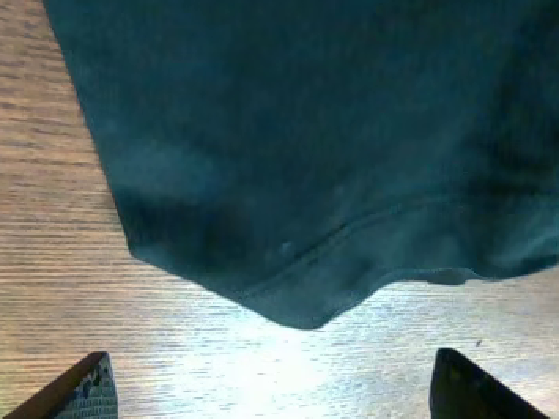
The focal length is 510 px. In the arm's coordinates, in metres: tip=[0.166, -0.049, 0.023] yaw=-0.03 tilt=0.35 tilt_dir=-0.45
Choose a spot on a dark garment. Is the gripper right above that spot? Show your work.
Dark garment: at (358, 71)
Spot straight below the gripper: (223, 248)
Error right in the image ≈ 0.033 m
Error up in the image ≈ 0.042 m
Image right, in the arm's axes = (cos(yaw), sin(yaw)) = (cos(-0.03), sin(-0.03)) = (1.000, -0.030)
Image up, in the arm's axes = (-sin(yaw), cos(yaw)) = (0.030, 1.000)
Move = error right · image right + error up · image up = 0.033 · (1.000, -0.030) + 0.042 · (0.030, 1.000) = (0.034, 0.041) m
Target = tip + move = (0.166, -0.049) + (0.034, 0.041) = (0.200, -0.008) m
Length of the move = √(0.034² + 0.041²) = 0.053 m
Lined up (within 0.02 m)? 0.053 ≥ 0.02, so no
